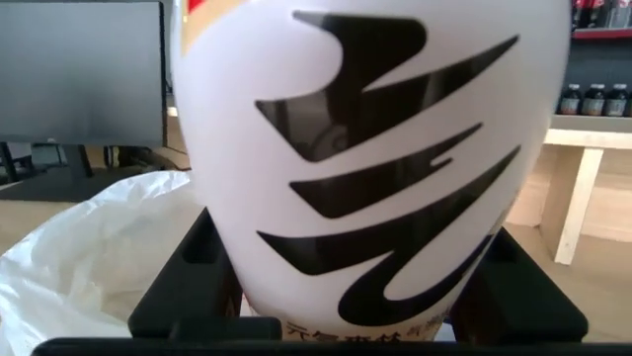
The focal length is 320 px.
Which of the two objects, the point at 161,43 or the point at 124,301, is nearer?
the point at 124,301

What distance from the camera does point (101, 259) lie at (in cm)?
36.9

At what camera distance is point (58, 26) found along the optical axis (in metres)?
0.655

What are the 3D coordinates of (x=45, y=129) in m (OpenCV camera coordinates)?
(-0.579, -0.108, 0.688)

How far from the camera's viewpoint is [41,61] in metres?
0.680

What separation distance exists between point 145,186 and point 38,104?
0.527 metres

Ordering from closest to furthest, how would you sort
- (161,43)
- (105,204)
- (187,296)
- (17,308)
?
(187,296) → (17,308) → (105,204) → (161,43)

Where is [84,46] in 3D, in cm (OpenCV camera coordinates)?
(-47.4, -27.1, 65.7)

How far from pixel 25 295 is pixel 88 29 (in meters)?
0.580

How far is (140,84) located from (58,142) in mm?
229

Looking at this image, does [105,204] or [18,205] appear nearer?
[105,204]

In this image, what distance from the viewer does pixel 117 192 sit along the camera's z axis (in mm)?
374

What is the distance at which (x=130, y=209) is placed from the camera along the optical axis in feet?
1.245

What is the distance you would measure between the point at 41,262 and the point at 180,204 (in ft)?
0.475

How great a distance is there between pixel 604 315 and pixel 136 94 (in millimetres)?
836

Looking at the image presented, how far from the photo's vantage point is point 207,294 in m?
0.073

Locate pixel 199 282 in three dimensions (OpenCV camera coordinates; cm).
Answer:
(-2.7, 2.4, 7.6)

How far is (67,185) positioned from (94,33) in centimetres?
34.6

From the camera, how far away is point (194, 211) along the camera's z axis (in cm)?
42.2

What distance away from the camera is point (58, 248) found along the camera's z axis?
32.6cm

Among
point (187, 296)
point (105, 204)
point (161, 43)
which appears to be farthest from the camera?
point (161, 43)

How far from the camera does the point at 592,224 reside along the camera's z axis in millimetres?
447
